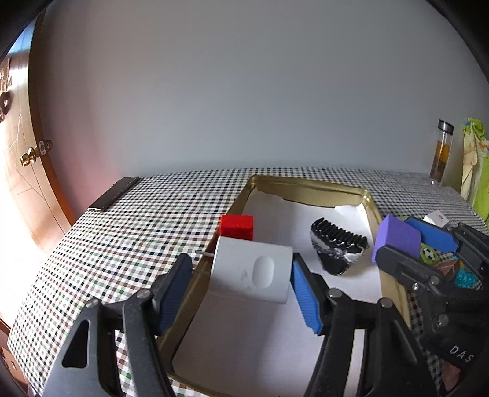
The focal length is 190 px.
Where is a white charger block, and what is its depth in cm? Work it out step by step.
Position in the image: (248, 269)
Endpoints: (212, 264), (290, 276)
Size in pixels = sqrt((290 - 212)^2 + (276 - 264)^2) = 79 px
True size ≈ 4.4 cm
Depth = focal length * true size / size in pixels = 190 * 4.4 / 79 = 10.6 cm
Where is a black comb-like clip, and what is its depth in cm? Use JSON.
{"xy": [338, 247], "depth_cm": 16.9}
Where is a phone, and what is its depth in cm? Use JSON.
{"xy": [123, 185], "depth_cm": 42.4}
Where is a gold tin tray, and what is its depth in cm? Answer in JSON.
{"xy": [320, 193], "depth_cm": 27.3}
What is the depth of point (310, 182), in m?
0.270
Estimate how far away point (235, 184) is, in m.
0.384
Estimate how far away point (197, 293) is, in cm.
15.8
